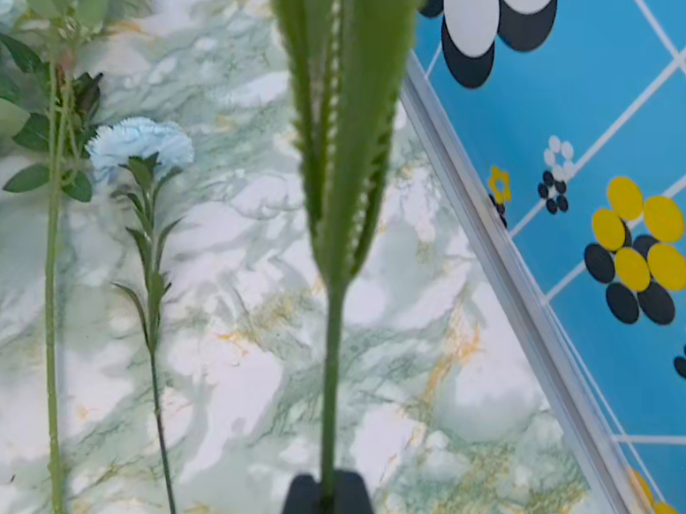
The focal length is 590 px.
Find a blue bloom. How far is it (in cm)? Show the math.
Location: (124, 140)
Edges: (89, 157), (187, 135)
Span in pixels = sqrt((187 - 89)^2 + (157 - 135)^2) = 100 px
Real span ≈ 6.7 cm
Depth = focal length * real span / span in pixels = 590 * 6.7 / 100 = 39.5 cm
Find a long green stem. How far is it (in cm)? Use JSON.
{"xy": [58, 81], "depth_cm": 45.1}
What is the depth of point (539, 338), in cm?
47.6
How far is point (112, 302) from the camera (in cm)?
40.2
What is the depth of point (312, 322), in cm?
41.7
